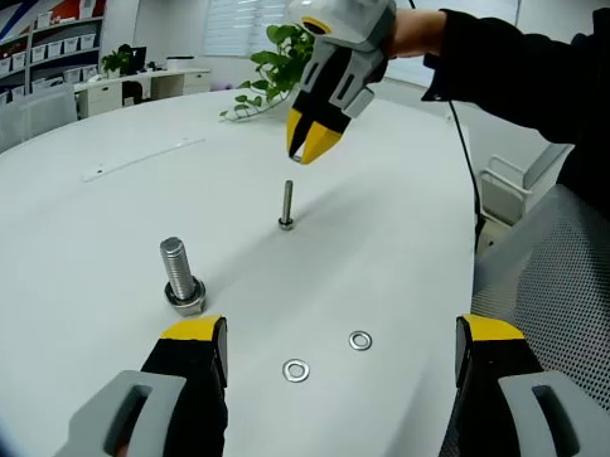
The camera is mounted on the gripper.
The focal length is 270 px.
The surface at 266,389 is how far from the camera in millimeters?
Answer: 164
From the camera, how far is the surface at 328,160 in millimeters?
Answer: 525
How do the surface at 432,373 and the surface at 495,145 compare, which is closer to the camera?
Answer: surface at 432,373
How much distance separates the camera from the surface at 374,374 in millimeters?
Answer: 181
